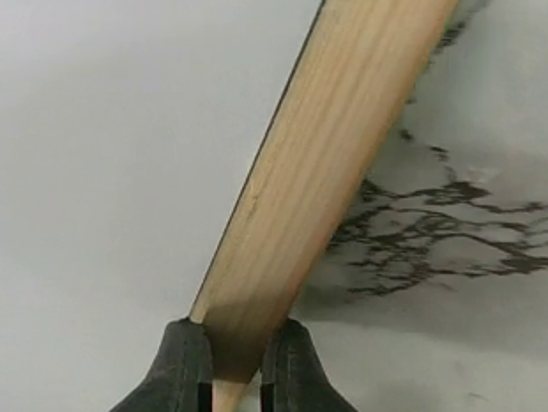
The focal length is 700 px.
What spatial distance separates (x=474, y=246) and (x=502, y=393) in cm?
3.6

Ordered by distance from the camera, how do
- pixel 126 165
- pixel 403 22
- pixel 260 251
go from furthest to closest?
1. pixel 126 165
2. pixel 260 251
3. pixel 403 22

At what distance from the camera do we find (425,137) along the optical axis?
0.128 m

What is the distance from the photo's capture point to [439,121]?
12.6 centimetres

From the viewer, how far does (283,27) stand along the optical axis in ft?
0.421

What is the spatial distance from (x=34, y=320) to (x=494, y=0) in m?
0.142

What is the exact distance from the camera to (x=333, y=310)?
0.152m

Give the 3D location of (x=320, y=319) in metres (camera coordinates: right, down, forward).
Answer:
(0.011, 0.025, 0.154)

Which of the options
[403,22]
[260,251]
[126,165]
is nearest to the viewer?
[403,22]

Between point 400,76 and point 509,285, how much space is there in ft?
0.162

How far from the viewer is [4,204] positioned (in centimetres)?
17.4

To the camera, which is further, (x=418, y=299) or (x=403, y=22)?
(x=418, y=299)

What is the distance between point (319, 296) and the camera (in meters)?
0.152

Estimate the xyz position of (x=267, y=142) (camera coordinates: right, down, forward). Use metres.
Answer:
(-0.001, -0.011, 0.125)

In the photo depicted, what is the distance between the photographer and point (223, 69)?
136 mm

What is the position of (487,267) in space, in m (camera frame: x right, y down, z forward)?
(0.042, 0.012, 0.135)

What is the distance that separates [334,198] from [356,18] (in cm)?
3.1

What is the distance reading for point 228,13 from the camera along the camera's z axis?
13.1 cm

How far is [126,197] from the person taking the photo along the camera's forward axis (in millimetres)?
159

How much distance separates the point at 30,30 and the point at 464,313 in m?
0.108

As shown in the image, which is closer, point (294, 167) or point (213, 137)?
point (294, 167)

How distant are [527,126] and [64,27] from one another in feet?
0.305

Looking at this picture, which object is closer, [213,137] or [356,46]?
[356,46]
